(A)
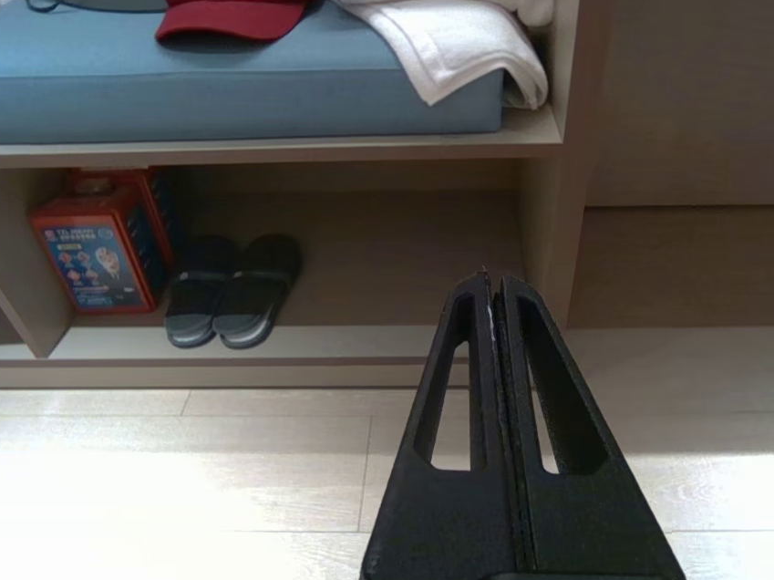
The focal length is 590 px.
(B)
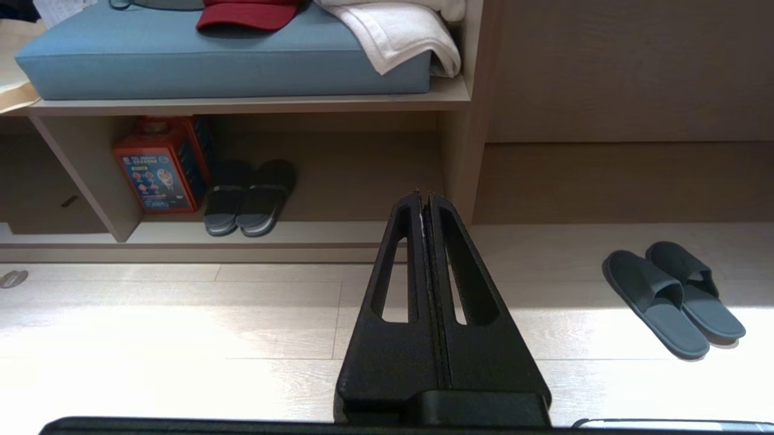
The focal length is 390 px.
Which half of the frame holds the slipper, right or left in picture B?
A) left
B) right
B
